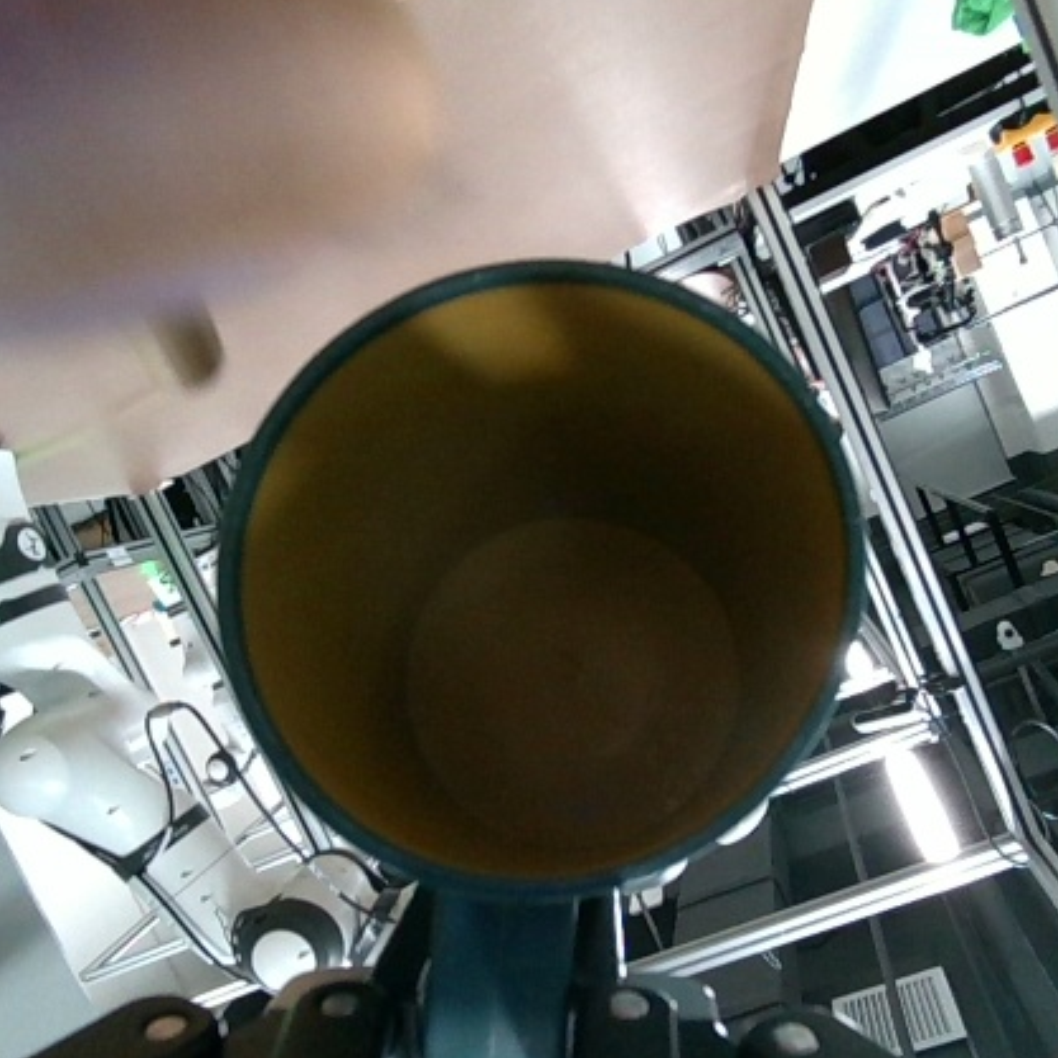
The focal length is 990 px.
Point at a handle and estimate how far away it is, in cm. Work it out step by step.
Pixel: (503, 978)
Edges: (422, 986), (566, 998)
Size in pixels = √((566 − 422)² + (998 − 986)²) = 144 px
True size ≈ 1.8 cm
Depth = focal length × true size ÷ size in pixels = 990 × 1.8 ÷ 144 = 12.4 cm
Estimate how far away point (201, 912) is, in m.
1.101
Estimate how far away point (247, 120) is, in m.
0.639
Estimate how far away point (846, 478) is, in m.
0.116
